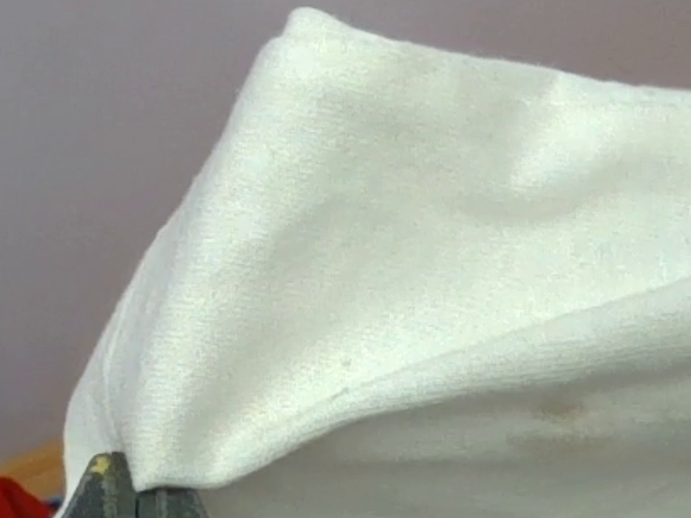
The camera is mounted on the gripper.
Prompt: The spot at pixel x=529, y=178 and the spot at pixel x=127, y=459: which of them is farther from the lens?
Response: spot at pixel x=529, y=178

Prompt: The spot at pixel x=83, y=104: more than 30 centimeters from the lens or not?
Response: yes

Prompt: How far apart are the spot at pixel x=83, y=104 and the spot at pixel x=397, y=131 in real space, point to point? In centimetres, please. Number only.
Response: 47.3

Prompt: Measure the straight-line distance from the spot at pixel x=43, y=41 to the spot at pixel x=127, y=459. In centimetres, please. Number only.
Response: 48.6

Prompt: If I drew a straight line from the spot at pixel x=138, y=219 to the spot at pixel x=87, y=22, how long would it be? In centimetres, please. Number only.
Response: 14.3

